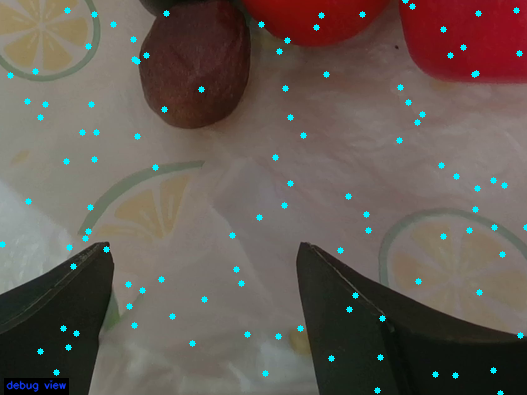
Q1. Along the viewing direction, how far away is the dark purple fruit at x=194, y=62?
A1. 0.180 m

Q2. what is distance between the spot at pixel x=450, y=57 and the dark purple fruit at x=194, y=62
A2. 0.104 m

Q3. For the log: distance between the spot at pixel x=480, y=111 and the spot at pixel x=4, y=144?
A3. 0.243 m

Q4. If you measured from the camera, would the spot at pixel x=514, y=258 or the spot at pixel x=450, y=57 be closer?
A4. The spot at pixel x=450, y=57

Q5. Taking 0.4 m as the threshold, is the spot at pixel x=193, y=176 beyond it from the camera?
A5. No

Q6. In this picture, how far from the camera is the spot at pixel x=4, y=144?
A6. 0.205 m

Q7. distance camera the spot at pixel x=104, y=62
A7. 0.223 m

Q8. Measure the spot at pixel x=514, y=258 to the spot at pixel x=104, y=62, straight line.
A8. 0.233 m

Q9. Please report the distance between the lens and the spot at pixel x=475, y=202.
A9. 0.208 m

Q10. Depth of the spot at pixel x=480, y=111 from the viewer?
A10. 0.206 m

